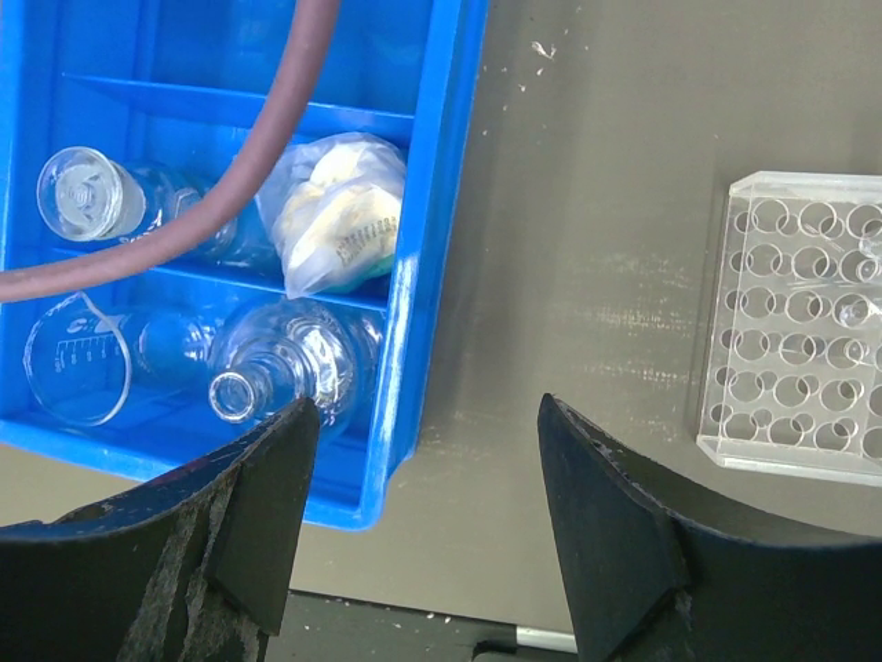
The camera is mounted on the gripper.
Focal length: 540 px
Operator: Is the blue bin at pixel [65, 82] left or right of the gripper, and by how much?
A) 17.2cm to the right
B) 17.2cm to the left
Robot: B
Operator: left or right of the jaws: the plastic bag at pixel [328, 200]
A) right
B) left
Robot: B
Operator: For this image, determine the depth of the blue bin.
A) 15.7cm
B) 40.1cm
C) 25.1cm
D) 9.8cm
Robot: C
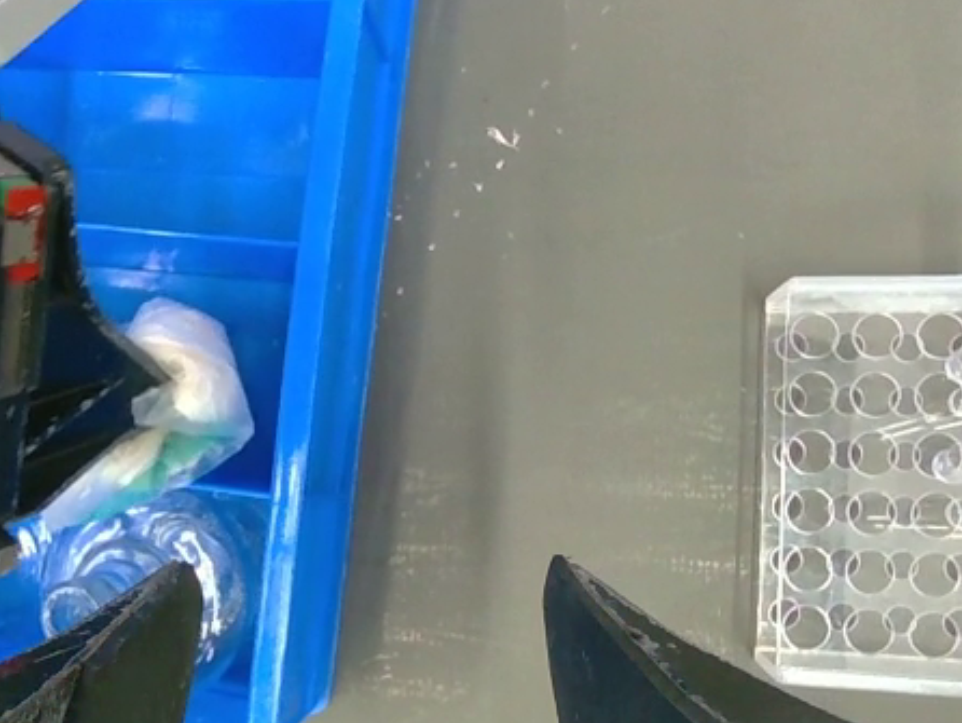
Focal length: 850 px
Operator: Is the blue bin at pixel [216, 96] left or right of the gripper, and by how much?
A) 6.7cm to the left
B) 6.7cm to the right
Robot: A
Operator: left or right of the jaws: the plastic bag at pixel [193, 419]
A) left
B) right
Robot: A
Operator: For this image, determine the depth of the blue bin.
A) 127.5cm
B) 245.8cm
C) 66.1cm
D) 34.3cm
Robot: D
